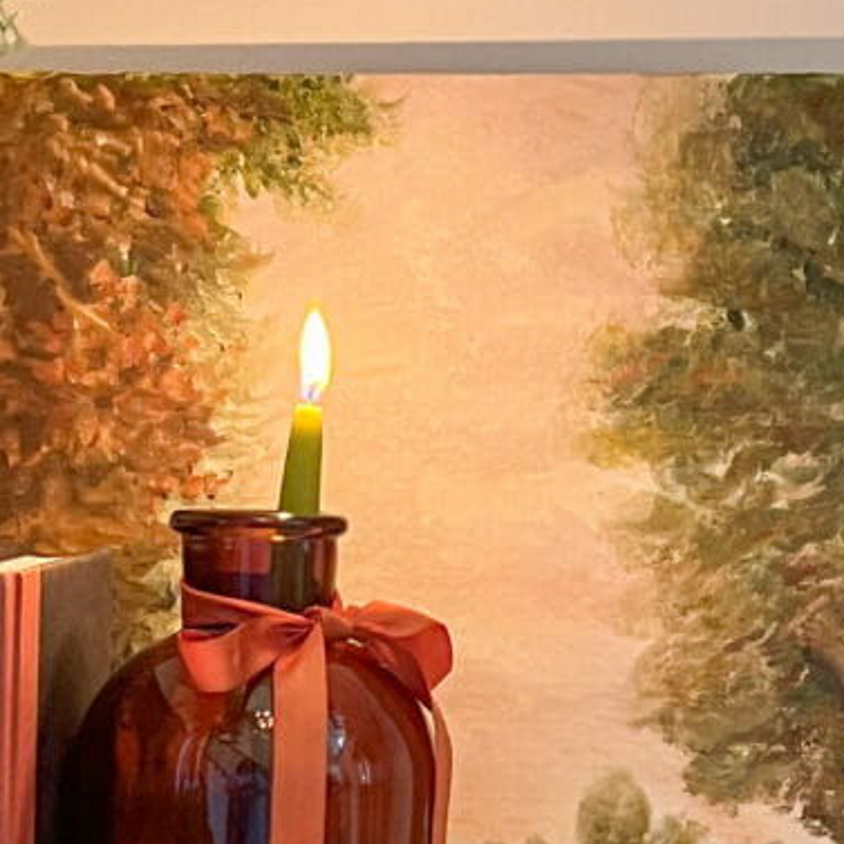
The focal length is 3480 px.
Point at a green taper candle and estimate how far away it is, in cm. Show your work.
Location: (307, 422)
Edges: (298, 516), (316, 307)
Apparent span = √((316 - 298)² + (516 - 307)²) = 210 px
Physical span ≈ 7.1 cm
Distance from the camera = focal length × physical span / apparent span = 3480 × 7.1 / 210 = 117.7 cm
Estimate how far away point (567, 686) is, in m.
1.32
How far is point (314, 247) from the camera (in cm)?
131.9
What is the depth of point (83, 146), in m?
1.32
